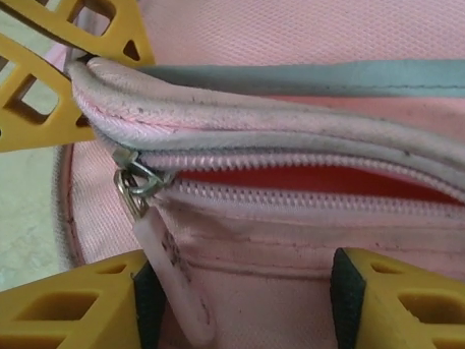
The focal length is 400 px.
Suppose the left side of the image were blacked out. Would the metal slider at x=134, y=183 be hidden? yes
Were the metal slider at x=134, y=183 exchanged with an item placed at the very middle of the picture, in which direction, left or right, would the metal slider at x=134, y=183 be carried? right
